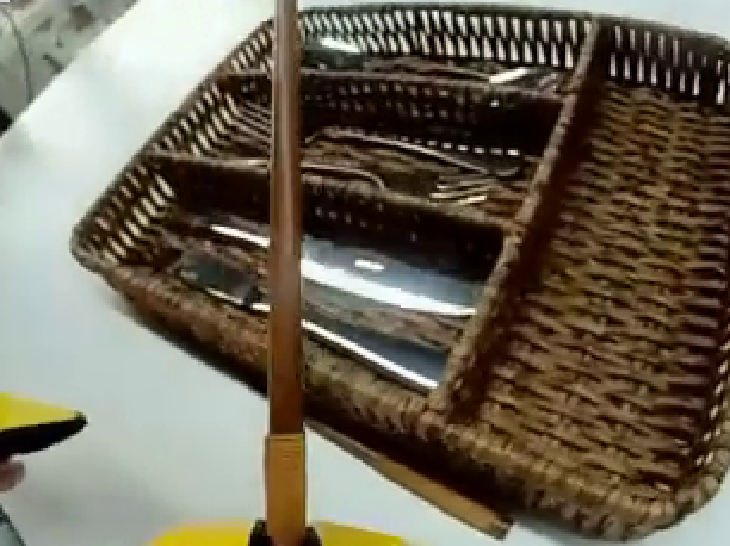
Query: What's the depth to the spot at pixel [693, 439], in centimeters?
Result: The spot at pixel [693, 439] sits about 15.6 centimeters away.
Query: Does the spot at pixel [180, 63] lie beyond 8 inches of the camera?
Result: yes
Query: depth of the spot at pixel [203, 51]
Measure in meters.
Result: I'd estimate 0.505 meters.
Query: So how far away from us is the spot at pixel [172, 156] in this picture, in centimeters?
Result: I'd say 29.3 centimeters.
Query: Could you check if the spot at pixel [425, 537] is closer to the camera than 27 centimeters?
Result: yes
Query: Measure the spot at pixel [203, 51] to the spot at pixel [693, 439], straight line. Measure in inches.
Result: It's about 21.8 inches.
